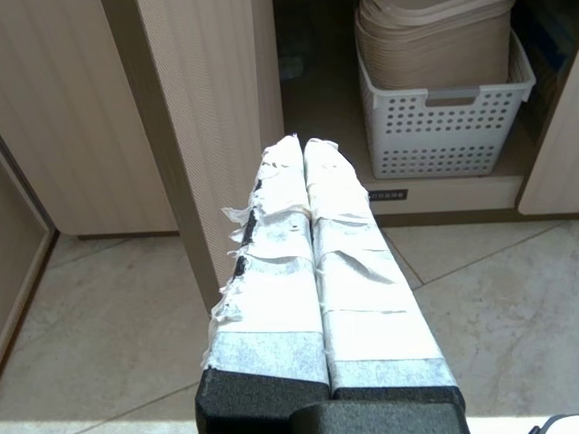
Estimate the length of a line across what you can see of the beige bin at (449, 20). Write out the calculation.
True size: about 22.2 cm
Edge pixels: (356, 26), (509, 17)
Size in the image = sqrt((509 - 356)^2 + (26 - 17)^2) = 153 px
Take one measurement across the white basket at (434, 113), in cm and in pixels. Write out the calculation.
True size: about 24.5 cm
Edge pixels: (366, 124), (526, 99)
Size in the image = sqrt((526 - 366)^2 + (124 - 99)^2) = 162 px
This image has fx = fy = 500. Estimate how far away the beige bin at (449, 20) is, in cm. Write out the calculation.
Depth = focal length * true size / size in the image = 500 * 22.2 / 153 = 72.5 cm
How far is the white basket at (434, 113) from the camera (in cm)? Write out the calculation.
Depth = focal length * true size / size in the image = 500 * 24.5 / 162 = 75.6 cm
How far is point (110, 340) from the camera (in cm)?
81.9
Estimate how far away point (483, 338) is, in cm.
76.5
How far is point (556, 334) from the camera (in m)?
0.754
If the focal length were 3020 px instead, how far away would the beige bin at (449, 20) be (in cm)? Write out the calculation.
Depth = focal length * true size / size in the image = 3020 * 22.2 / 153 = 438.2 cm
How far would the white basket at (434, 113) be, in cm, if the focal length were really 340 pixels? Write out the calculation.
Depth = focal length * true size / size in the image = 340 * 24.5 / 162 = 51.4 cm
